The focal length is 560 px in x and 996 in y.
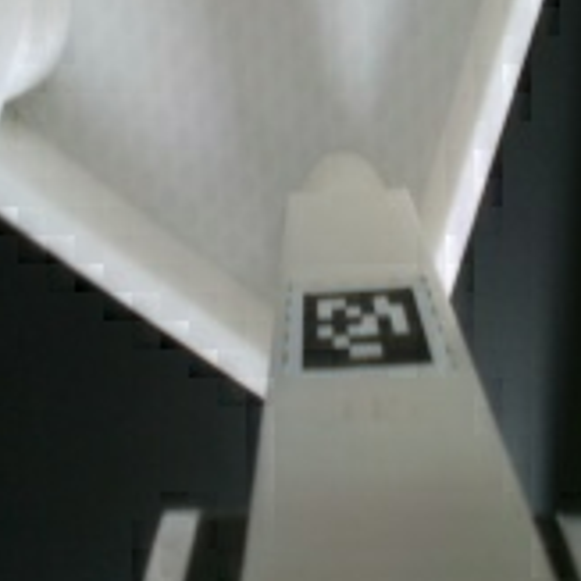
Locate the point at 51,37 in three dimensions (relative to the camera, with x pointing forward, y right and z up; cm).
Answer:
(15.9, -6.5, 3.9)

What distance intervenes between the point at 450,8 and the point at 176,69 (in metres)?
0.081

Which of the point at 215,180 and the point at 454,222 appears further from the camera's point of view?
the point at 215,180

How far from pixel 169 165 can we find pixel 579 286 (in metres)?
0.131

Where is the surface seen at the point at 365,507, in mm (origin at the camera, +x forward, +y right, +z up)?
(66, 9, -14)

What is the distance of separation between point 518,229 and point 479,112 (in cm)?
4.0

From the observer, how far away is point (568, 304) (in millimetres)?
177

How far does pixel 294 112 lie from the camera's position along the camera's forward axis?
0.167m

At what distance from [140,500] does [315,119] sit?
0.298ft

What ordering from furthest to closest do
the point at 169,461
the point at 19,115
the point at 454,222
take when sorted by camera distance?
the point at 169,461 → the point at 19,115 → the point at 454,222

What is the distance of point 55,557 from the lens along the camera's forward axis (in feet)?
0.640

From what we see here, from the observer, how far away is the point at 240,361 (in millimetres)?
156

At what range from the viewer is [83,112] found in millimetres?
168

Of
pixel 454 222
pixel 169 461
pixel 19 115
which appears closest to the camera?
pixel 454 222

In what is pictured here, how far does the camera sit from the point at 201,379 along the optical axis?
0.603ft

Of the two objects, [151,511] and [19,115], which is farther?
[151,511]

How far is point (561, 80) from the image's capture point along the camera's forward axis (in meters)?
0.165

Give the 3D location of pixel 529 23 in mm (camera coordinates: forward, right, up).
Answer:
(140, 62, 39)

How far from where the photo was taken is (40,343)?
0.597 ft

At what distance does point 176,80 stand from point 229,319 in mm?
42

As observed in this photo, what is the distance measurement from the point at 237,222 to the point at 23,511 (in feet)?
0.291

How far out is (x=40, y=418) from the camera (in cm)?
18.6
